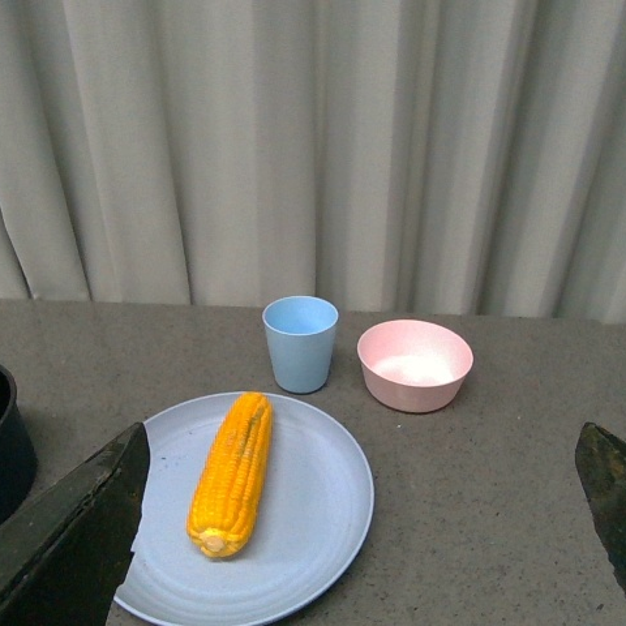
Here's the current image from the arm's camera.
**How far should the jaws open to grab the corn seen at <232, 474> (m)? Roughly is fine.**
I'd say 0.05m.

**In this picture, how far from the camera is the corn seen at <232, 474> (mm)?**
The depth is 391mm.

